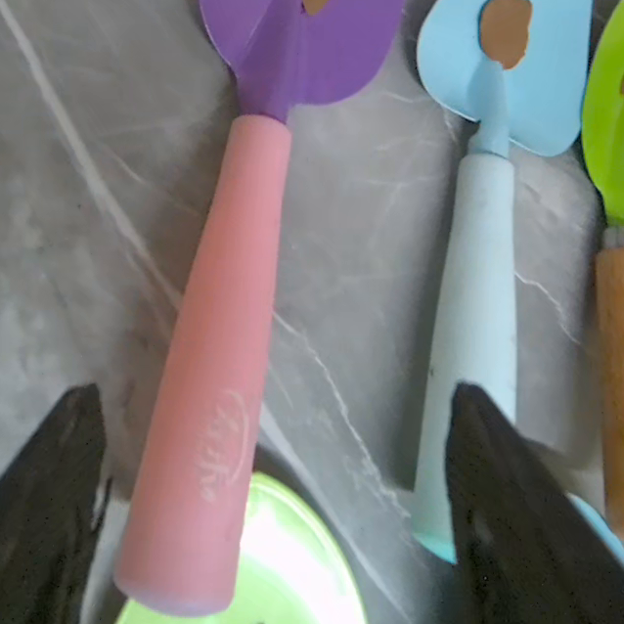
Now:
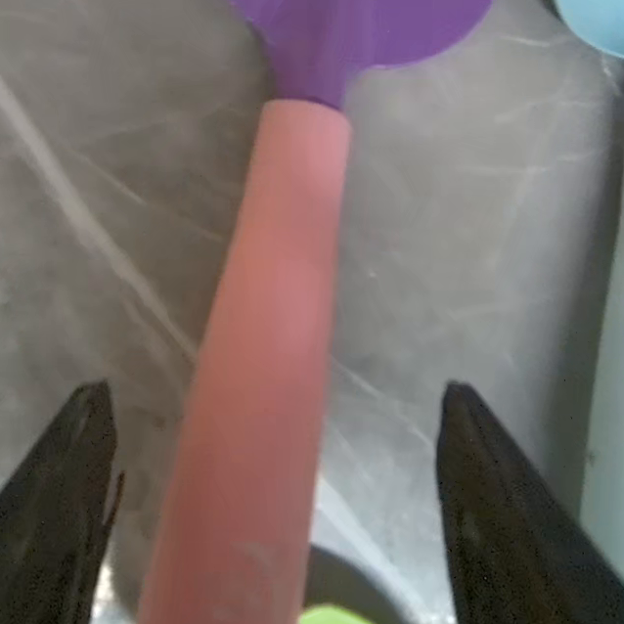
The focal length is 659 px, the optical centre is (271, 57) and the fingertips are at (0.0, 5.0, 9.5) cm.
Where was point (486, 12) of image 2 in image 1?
[376, 74]
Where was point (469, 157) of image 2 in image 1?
[360, 172]
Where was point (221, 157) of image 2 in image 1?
[198, 155]
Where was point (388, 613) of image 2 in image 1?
[292, 489]
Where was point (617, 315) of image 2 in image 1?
[450, 280]
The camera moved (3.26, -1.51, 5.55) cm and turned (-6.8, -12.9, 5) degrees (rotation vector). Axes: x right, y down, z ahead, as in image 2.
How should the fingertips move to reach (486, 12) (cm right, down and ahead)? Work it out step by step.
Same point in image 1: (376, 74)
Lens distortion: small
Without the rotation = (376, 74) rotated by (6.8, 12.9, -5) degrees = (535, -23)
Parallax in x = 535 − 486 = 49 px
Pixels from centre = 535 − 271 = 264 px
Depth = (focal length × move right − pixels from centre × move ahead) ÷ parallax = (659 × 3.26 − 264 × 5.55) ÷ 49 = (2148.34 − 1465.2) ÷ 49 = 683.14 ÷ 49 = 13.9 cm
Right of the camera = (x − centre x) × depth ÷ focal length = (486 − 271) × 13.9 ÷ 659 = 4.5 cm
Down from the camera = (y − centre y) × depth ÷ focal length = (12 − 57) × 13.9 ÷ 659 = -0.9 cm
From the fingertips = (right, down, depth) − fingertips = (4.5, -0.9, 13.9) − (0.0, 5.0, 9.5) = (4.5, -5.9, 4.4) cm
Between the fingers? no
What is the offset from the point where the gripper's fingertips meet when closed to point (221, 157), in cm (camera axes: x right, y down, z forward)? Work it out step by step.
Same point in image 1: (198, 155)
Lens distortion: small
Without the rotation = (198, 155) rotated by (6.8, 12.9, -5) degrees = (352, 75)
Parallax in x = 352 − 221 = 131 px
Pixels from centre = 352 − 271 = 81 px
Depth = (focal length × move right − pixels from centre × move ahead) ÷ parallax = (659 × 3.26 − 81 × 5.55) ÷ 131 = (2148.34 − 449.55) ÷ 131 = 1698.79 ÷ 131 = 13.0 cm
Right of the camera = (x − centre x) × depth ÷ focal length = (221 − 271) × 13.0 ÷ 659 = -1.0 cm
Down from the camera = (y − centre y) × depth ÷ focal length = (157 − 57) × 13.0 ÷ 659 = 2.0 cm
From the fingertips = (right, down, depth) − fingertips = (-1.0, 2.0, 13.0) − (0.0, 5.0, 9.5) = (-1.0, -3.0, 3.5) cm
Between the fingers? no
